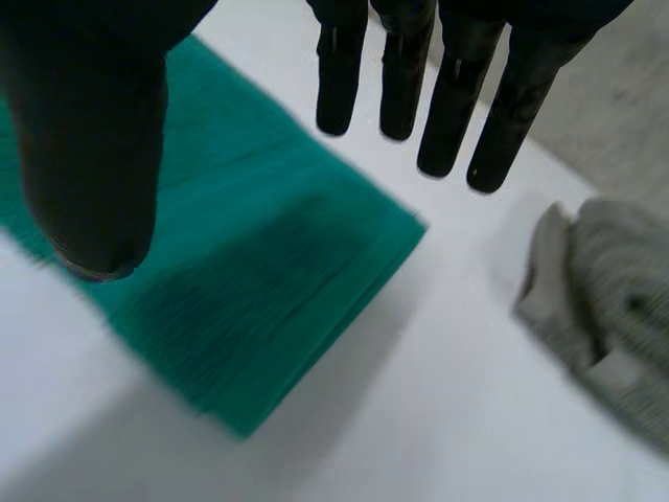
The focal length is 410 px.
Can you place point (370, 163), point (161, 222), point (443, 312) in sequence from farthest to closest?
point (370, 163)
point (443, 312)
point (161, 222)

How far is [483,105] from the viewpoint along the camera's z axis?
0.60 metres

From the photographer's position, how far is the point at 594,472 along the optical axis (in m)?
0.22

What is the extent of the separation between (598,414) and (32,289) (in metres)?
0.30

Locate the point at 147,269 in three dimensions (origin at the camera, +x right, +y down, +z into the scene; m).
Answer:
(-0.081, 0.010, 0.181)

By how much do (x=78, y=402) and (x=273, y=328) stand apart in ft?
0.26

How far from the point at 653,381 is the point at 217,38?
0.40 m

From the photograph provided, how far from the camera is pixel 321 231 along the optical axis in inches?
9.69

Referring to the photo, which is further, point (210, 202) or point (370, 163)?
point (370, 163)

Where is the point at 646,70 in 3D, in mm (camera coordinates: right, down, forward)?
(390, -219, 504)

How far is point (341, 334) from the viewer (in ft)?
0.67

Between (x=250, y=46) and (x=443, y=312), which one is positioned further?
(x=250, y=46)

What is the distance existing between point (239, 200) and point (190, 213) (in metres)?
0.03

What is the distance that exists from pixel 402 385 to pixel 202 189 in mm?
148

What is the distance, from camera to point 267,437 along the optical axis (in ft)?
0.52

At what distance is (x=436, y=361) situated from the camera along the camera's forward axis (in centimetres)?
22.1

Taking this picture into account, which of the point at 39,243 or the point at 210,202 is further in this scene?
the point at 210,202

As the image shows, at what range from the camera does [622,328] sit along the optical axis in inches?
9.40

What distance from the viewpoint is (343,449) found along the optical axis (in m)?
0.17

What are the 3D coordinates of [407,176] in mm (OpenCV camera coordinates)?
(63, -59, 342)

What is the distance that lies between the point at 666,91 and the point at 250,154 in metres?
0.54

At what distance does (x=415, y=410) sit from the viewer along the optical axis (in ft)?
0.64

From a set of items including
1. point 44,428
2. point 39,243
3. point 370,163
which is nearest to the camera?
point 44,428
